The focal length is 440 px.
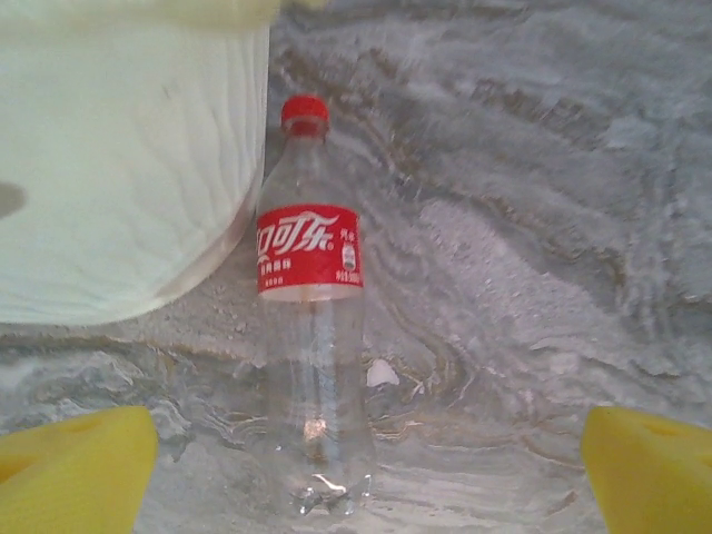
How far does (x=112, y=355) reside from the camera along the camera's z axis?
0.870 ft

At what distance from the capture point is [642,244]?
342 mm

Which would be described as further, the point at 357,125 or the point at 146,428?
the point at 357,125

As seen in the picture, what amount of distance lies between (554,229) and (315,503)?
0.839ft

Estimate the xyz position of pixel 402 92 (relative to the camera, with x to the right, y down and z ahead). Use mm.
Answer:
(32, -136, 338)

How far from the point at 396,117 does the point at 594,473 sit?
292mm

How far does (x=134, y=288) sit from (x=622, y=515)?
0.693 feet

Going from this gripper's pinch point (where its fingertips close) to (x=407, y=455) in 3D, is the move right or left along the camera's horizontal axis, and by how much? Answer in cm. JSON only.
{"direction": "right", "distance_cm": 2.8}

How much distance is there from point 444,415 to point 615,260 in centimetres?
18.1

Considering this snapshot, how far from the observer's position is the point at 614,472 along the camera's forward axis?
82 mm

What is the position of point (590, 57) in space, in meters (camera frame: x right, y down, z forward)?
(0.199, -0.183, 0.376)

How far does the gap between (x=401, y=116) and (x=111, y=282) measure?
0.768 feet

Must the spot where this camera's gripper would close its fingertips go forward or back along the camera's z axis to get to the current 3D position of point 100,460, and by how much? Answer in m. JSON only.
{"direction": "back", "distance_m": 0.017}

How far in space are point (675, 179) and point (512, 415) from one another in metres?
0.246

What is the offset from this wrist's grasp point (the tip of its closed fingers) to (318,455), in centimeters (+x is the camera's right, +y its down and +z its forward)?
(-2.8, 8.2, 17.7)

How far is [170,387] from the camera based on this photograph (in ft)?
0.873

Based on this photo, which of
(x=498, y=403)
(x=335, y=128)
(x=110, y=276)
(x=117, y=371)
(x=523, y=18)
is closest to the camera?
(x=110, y=276)

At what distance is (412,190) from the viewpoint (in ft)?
1.053

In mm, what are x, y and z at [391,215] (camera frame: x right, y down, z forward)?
(21, -38, 314)

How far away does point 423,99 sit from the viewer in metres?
0.340

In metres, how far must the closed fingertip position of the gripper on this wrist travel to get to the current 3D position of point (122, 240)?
0.124

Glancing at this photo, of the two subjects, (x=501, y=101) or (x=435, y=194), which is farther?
(x=501, y=101)

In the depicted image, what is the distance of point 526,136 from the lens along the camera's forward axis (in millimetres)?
347

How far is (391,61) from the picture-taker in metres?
0.343

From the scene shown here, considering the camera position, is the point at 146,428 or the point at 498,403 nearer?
the point at 146,428

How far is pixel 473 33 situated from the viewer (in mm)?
362

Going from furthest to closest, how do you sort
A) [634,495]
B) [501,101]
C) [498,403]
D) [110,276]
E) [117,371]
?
1. [501,101]
2. [498,403]
3. [117,371]
4. [110,276]
5. [634,495]
